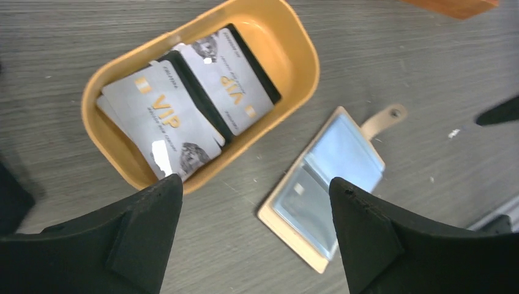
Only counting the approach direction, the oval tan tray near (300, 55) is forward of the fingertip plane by 0.145 m.
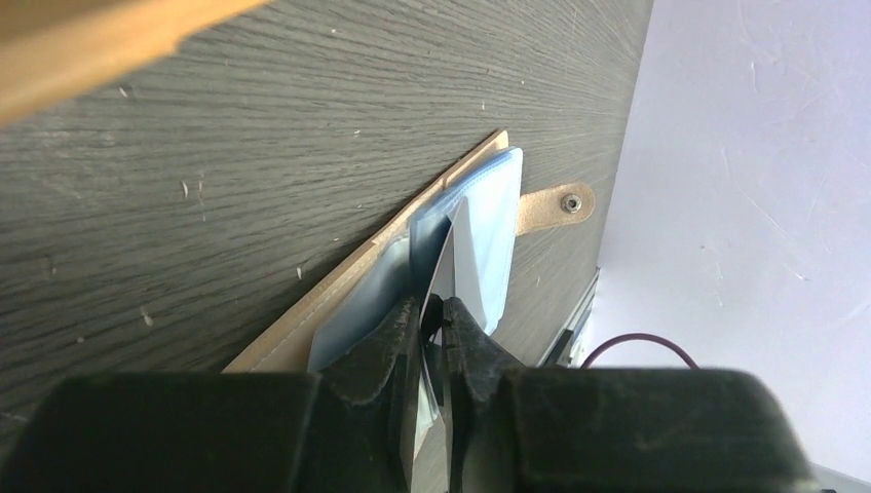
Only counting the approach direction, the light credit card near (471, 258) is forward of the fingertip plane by 0.028 m.
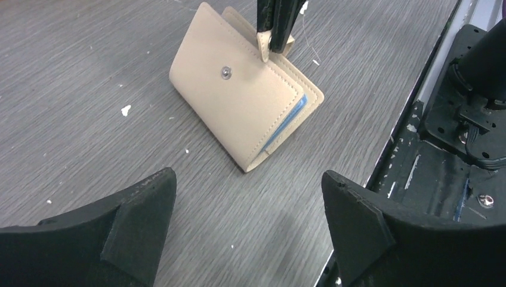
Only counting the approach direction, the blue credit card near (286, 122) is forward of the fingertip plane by 0.037 m.
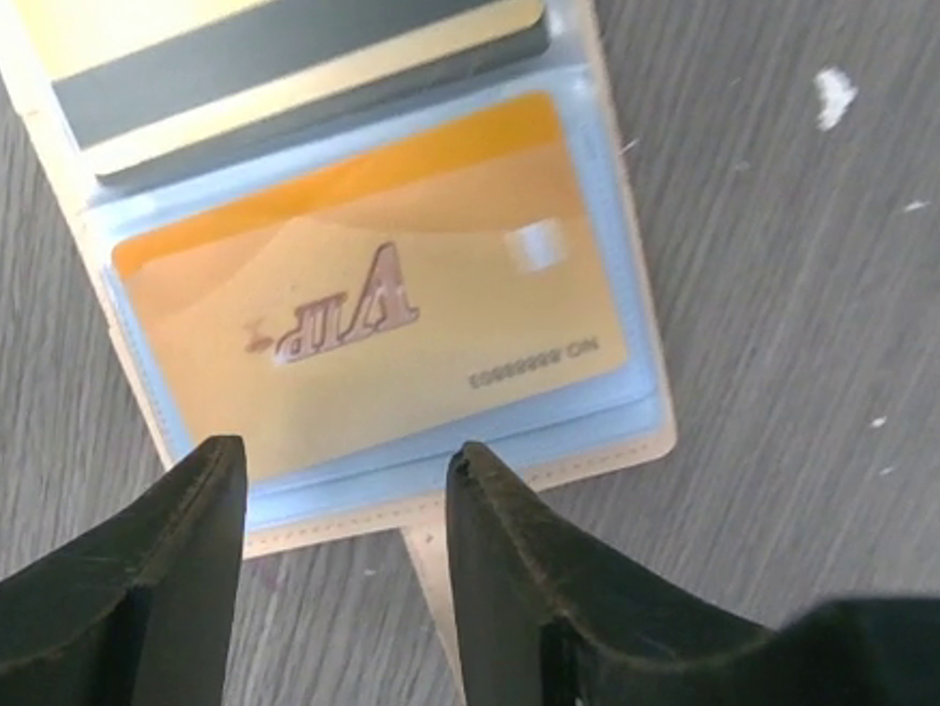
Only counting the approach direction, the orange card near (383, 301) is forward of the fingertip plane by 0.035 m.
